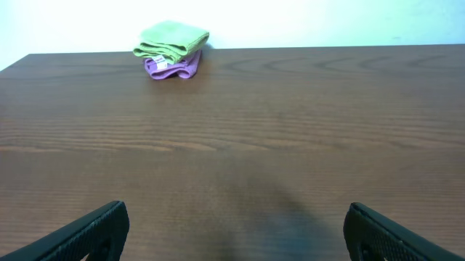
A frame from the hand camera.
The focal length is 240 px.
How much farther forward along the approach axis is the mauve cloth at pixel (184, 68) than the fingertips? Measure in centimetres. 39.8 cm
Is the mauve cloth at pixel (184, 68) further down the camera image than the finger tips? no
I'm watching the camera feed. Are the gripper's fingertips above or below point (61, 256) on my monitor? above
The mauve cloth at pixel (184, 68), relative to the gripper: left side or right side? left
